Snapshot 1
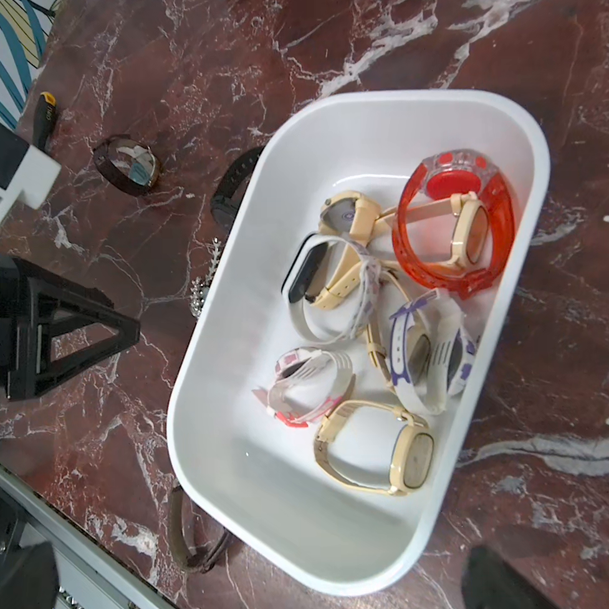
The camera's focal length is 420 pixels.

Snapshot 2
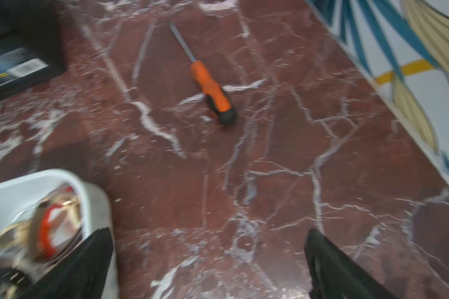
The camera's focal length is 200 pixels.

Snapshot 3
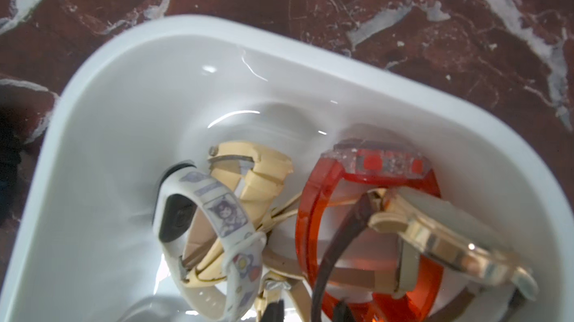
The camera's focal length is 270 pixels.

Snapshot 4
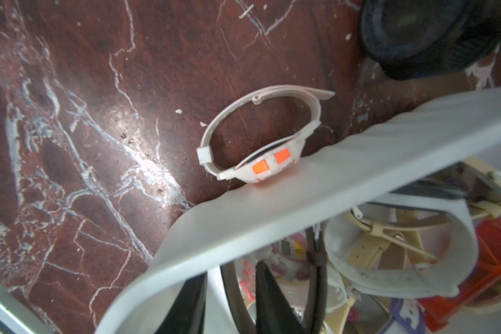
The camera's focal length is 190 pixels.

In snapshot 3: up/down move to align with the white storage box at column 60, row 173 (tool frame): 4.1 cm up
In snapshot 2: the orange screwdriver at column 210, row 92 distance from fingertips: 19.2 cm
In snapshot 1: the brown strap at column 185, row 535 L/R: left
